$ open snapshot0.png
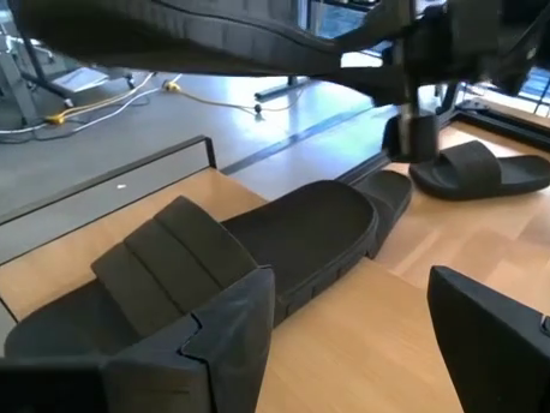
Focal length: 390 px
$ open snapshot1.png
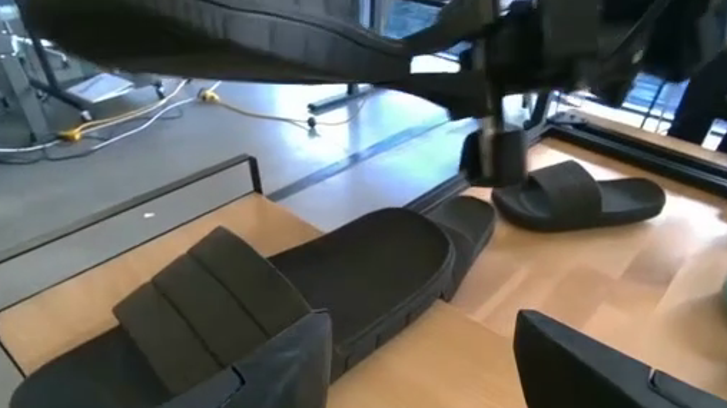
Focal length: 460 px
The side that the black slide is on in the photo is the right.
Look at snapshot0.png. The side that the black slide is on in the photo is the right.
